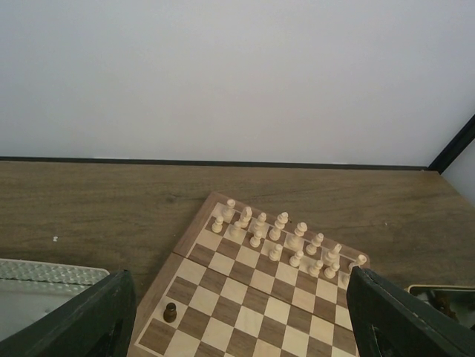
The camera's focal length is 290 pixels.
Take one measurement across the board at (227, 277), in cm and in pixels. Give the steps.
Real span ≈ 26.6 cm
Edge pixels: (158, 274), (342, 282)
Apparent span = √((342 - 158)² + (282 - 274)²) = 184 px
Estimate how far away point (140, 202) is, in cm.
48.7
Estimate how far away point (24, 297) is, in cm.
34.0
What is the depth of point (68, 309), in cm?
6.6
